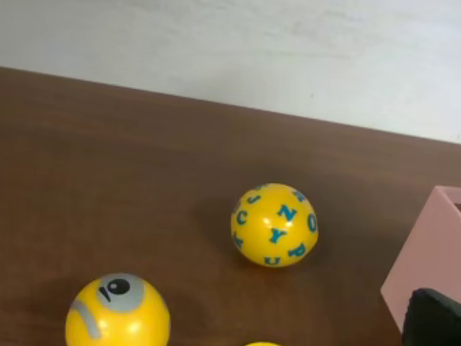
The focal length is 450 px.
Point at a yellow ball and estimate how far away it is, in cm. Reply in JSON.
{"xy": [274, 224], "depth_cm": 31.8}
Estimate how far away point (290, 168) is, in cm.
49.6
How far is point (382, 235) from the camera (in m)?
0.414
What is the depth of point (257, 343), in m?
0.278
